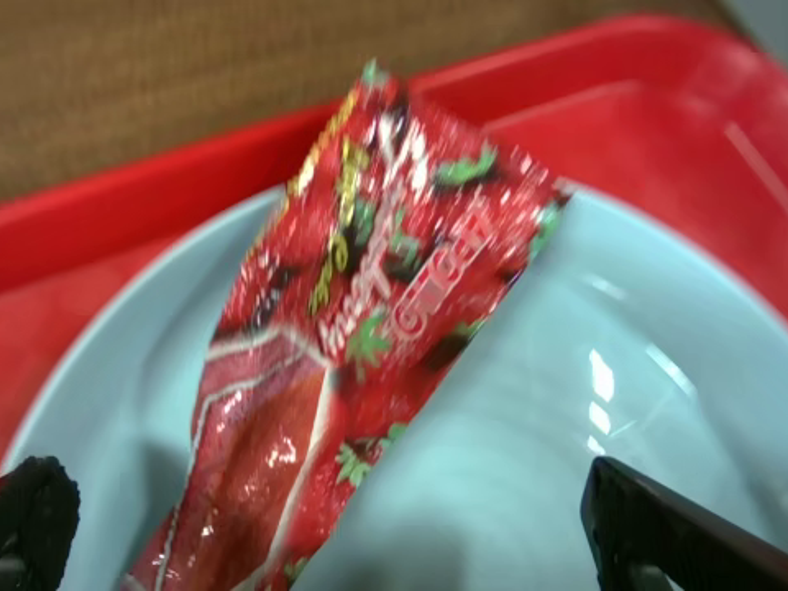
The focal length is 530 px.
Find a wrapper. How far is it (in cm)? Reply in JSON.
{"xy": [407, 229], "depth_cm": 11.3}
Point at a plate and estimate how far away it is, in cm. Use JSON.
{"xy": [634, 361], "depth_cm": 13.3}
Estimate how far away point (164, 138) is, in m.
0.147
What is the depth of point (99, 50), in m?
0.155
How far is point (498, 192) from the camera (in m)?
0.116
